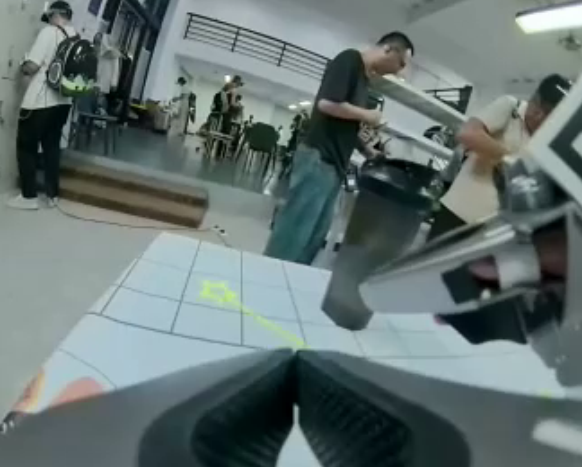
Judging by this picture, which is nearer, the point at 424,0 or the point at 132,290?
the point at 132,290

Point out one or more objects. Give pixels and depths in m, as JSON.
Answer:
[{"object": "long stem", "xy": [234, 302], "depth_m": 0.317}]

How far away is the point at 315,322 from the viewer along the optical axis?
33.1cm

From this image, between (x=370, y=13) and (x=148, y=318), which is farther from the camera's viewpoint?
(x=370, y=13)

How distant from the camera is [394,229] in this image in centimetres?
29.1

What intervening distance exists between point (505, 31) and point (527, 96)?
1.185 m

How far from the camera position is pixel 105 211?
2008mm

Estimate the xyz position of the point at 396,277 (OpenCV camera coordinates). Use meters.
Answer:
(0.063, 0.027, 0.157)

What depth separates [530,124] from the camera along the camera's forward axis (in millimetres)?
895

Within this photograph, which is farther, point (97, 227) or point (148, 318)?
point (97, 227)

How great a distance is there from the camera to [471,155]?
113.4 centimetres

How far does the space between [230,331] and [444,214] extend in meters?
1.253

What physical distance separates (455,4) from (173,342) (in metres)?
3.063

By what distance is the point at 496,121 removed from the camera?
99.2cm

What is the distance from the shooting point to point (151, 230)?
2007mm

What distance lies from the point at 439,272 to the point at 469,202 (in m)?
1.225

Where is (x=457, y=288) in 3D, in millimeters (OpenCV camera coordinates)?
(88, 30, 131)

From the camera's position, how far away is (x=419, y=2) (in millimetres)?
2124
